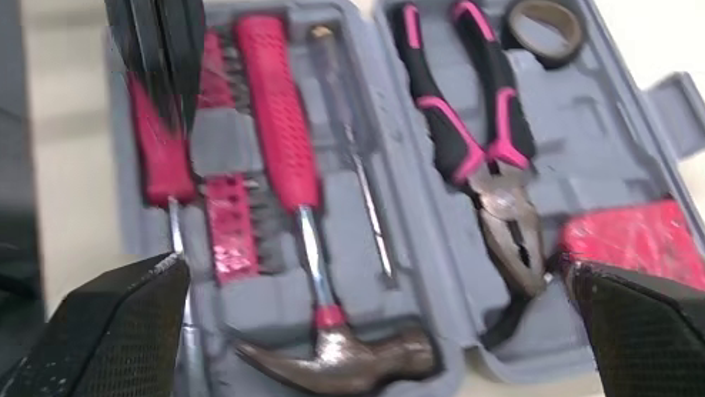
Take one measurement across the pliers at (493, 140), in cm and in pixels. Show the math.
Actual size ≈ 4.9 cm
Endpoints: (433, 161), (530, 129)
Size in pixels = sqrt((530 - 433)^2 + (161 - 129)^2) = 102 px
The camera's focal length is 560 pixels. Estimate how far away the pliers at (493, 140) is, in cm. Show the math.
Distance from the camera = focal length * actual size / size in pixels = 560 * 4.9 / 102 = 26.9 cm
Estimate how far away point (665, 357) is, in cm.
7.4
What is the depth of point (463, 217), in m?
0.24
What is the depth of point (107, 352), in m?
0.07
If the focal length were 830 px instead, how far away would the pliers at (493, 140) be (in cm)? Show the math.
Distance from the camera = focal length * actual size / size in pixels = 830 * 4.9 / 102 = 39.9 cm
